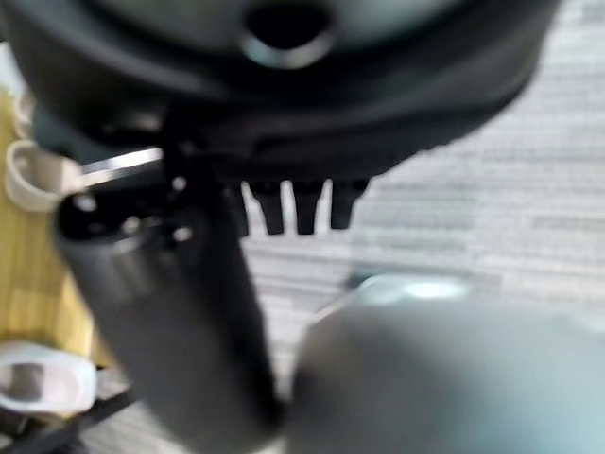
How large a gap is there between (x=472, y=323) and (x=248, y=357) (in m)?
0.126

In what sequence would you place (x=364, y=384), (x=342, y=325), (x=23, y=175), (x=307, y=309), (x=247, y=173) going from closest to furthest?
(x=247, y=173), (x=364, y=384), (x=342, y=325), (x=23, y=175), (x=307, y=309)

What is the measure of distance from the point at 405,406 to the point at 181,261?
0.093 metres

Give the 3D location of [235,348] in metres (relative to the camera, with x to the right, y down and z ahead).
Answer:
(-0.018, 0.031, 0.077)

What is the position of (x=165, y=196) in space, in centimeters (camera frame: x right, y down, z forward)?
(-2.9, -0.9, 6.3)

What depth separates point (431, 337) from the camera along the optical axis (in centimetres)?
13.7

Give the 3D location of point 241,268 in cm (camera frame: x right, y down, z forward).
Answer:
(-1.6, 0.9, 7.8)

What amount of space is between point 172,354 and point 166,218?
0.112ft

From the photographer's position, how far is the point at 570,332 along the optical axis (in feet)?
0.476

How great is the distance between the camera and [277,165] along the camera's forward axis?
6.5 cm

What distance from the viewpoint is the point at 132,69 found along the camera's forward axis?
0.143ft

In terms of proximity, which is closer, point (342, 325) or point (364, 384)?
point (364, 384)

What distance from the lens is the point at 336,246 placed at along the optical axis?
0.643 metres

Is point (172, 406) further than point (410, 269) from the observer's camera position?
No

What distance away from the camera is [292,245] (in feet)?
2.232

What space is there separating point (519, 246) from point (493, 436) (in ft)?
1.818

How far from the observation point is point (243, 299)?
0.253 ft

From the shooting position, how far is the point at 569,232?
49.7 cm

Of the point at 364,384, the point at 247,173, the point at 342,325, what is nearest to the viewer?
the point at 247,173

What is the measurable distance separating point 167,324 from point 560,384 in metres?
0.146

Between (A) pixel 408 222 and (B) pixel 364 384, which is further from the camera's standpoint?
(A) pixel 408 222

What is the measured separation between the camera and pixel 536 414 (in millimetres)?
96

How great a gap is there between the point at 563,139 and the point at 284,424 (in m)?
0.675
